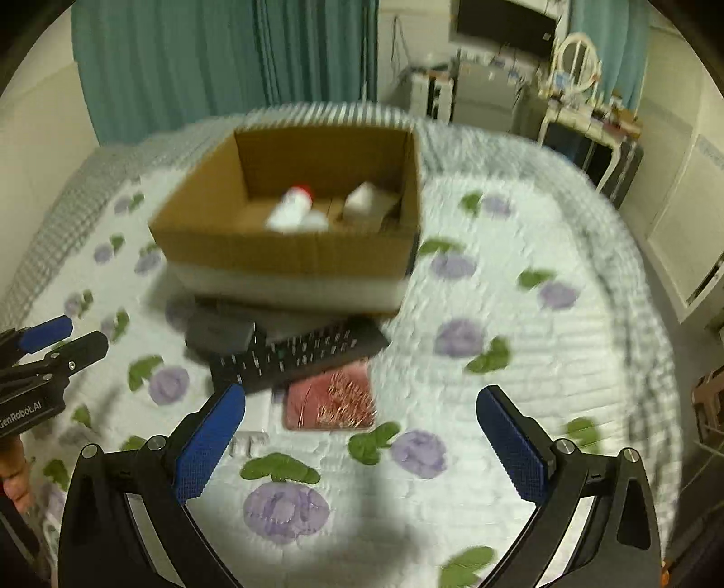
<question>Pick the farther one: the point at (577, 290) or the point at (315, 82).</question>
<answer>The more distant is the point at (315, 82).</answer>
<question>Pick the farther one: the point at (394, 274) or the point at (205, 288).</question>
<answer>The more distant is the point at (205, 288).</answer>
<question>Pick the farther one: the point at (499, 336) or the point at (273, 251).</question>
<answer>The more distant is the point at (499, 336).</answer>
<question>How far from the camera would you say the point at (469, 248) is (centimetres)? A rough figure will do.</question>
<answer>Roughly 29 cm from the viewpoint.</answer>
<question>dist the point at (499, 336) to the point at (469, 248) (centimetres)? A rough figure will do.</question>
<answer>Just about 11 cm.</answer>
<question>How distant is the point at (205, 288) from the point at (273, 251) (centimetres)? A rough figure will do.</question>
<answer>That's roughly 10 cm.</answer>
